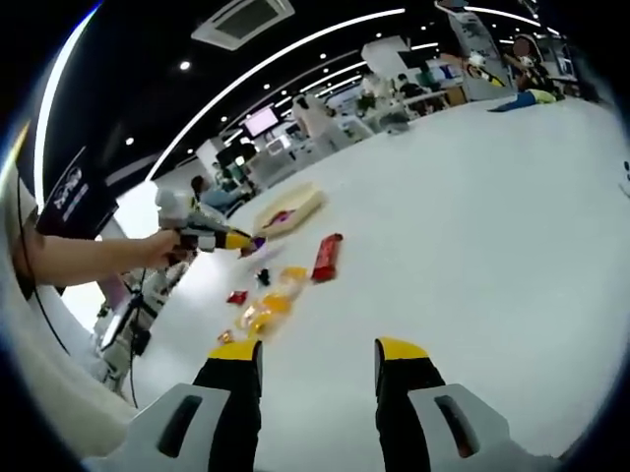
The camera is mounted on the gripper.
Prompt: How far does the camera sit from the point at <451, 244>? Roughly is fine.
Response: 19 cm

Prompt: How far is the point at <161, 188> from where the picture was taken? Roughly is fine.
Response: 28 cm

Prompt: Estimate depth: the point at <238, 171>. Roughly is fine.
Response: 364 cm

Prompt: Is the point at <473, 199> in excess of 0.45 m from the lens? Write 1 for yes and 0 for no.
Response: 0

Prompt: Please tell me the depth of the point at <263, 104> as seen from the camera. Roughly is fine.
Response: 483 cm

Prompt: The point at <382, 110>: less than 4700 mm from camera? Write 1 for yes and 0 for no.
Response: 1

